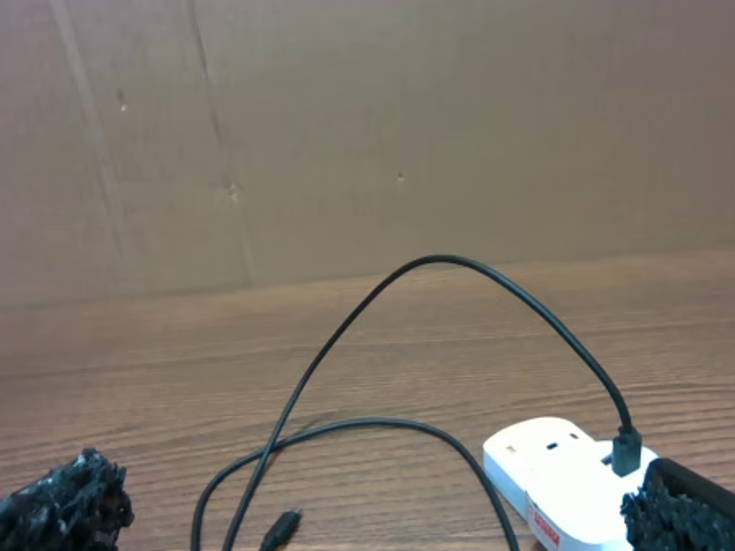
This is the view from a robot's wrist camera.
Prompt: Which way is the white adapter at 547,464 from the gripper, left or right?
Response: right

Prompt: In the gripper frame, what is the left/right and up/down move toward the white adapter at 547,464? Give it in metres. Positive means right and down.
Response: [0.087, 0.133]

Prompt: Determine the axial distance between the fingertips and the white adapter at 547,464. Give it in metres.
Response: 0.149

